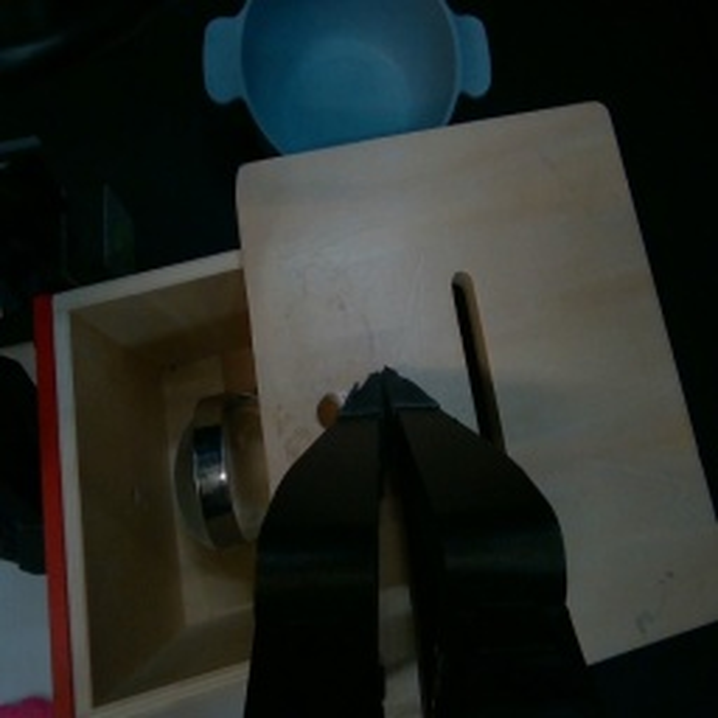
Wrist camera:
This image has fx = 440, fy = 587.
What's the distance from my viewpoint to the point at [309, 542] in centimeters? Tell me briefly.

I'd estimate 7.2 cm.

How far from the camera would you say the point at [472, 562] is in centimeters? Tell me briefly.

7.1 cm or so.

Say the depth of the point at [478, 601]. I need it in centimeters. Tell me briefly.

It's 7.1 cm away.

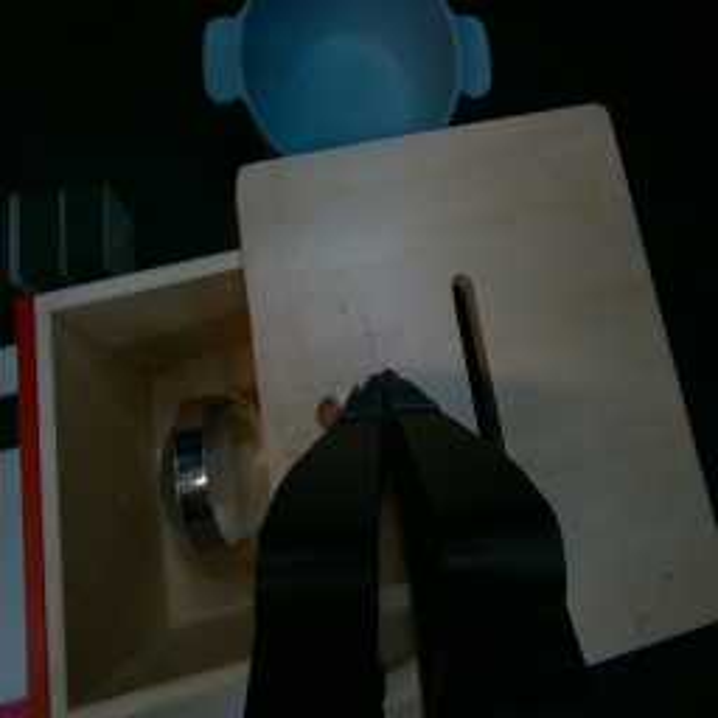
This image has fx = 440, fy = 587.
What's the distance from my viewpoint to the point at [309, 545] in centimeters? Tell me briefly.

I'd estimate 7.2 cm.

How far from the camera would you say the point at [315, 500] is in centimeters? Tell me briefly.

8.1 cm or so.

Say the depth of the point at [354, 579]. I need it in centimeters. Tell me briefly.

It's 7.0 cm away.

